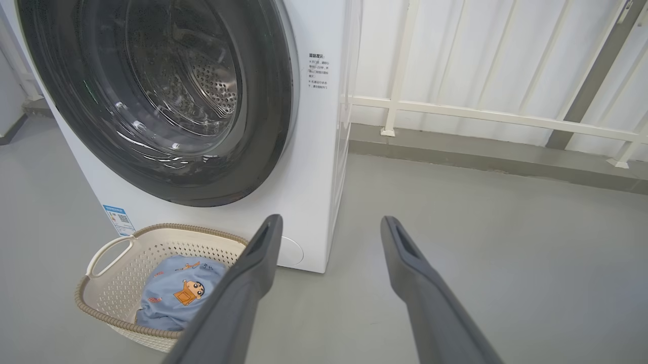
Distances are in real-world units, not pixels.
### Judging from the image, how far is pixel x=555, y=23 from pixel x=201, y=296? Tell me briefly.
About 58.8 inches apart.

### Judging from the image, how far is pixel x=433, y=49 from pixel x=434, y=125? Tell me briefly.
About 15.2 inches apart.

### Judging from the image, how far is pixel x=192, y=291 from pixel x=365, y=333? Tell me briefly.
About 13.7 inches apart.

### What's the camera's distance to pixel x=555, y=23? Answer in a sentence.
I'd say 36.2 inches.

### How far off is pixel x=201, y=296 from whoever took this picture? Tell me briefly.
17.5 inches.

